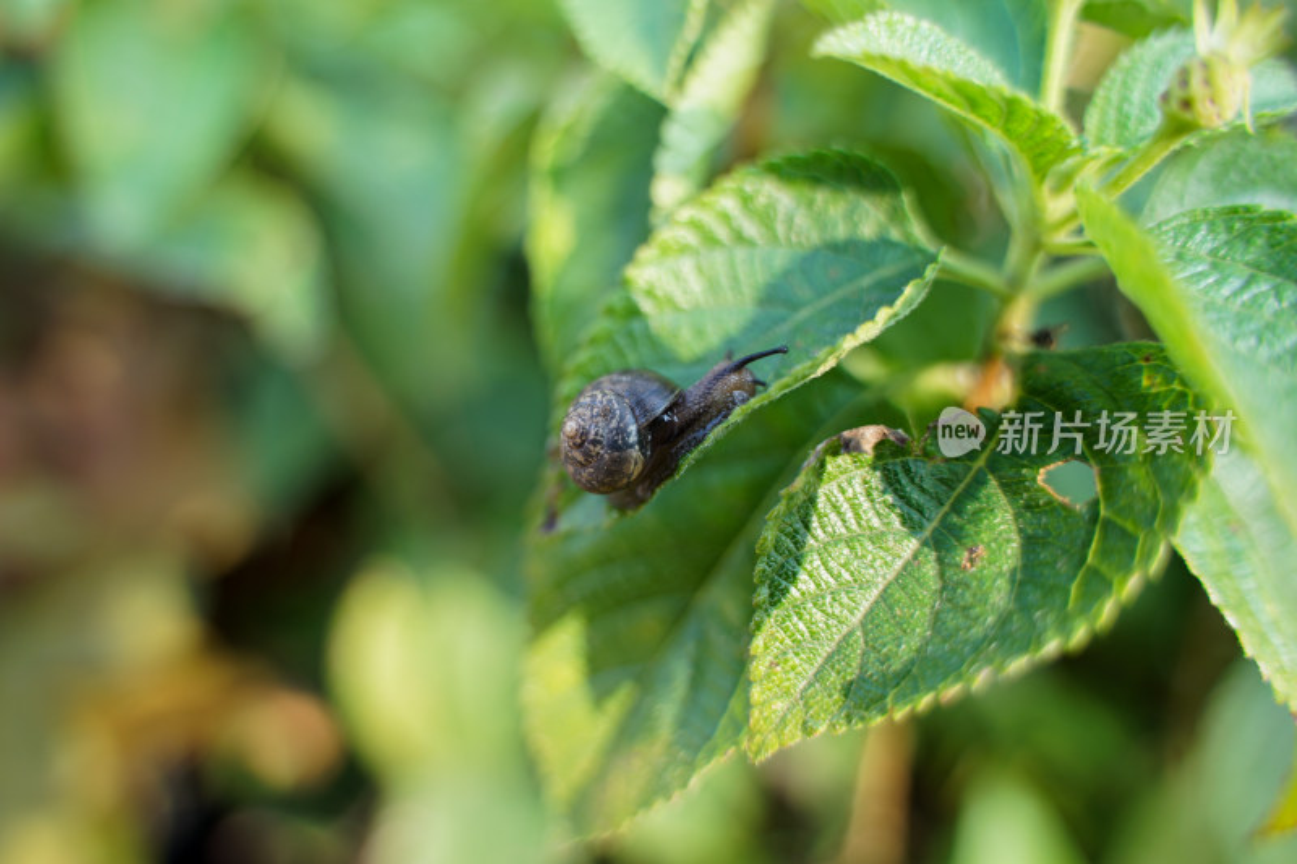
(1) The dark brown shell at (613,428) — depth (mm)? Roughly is fine. Digits only.
Solution: 128
(2) At what distance from the camera does the green leaf at (659,620) appear (mm)? Roughly is fine. Digits only.
Solution: 139
(3) Depth of pixel (1111,509) from the viewer (mm)? Roughly is fine. Digits only.
Solution: 115
